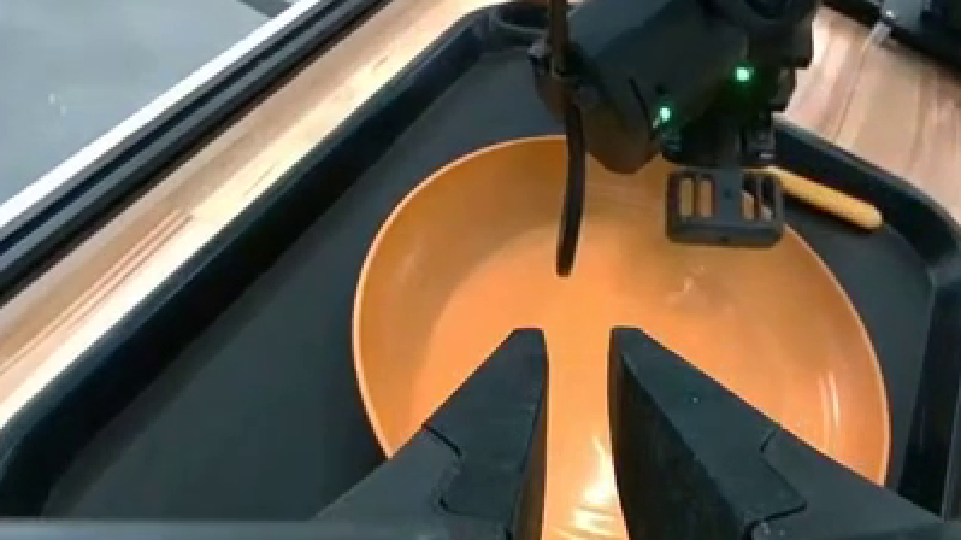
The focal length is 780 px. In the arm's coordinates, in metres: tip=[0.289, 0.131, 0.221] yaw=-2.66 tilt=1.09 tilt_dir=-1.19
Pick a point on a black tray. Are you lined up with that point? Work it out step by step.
Black tray: pixel (201, 425)
Spot straight below the gripper: below the picture
Gap right in the picture ≈ -0.102 m
Gap up in the picture ≈ 0.097 m
Picture right, in the arm's axes = (cos(yaw), sin(yaw)) = (cos(-2.66), sin(-2.66)) = (-0.886, -0.463)
Picture up, in the arm's axes = (-sin(yaw), cos(yaw)) = (0.463, -0.886)
Move = gap right × picture right + gap up × picture up = -0.102 × (-0.886, -0.463) + 0.097 × (0.463, -0.886) = (0.135, -0.039) m
Target = tip + move = (0.289, 0.131) + (0.135, -0.039) = (0.424, 0.092) m
Length of the move = √(0.135² + (-0.039)²) = 0.141 m
Lined up (within 0.02 m)? 0.141 ≥ 0.02, so no
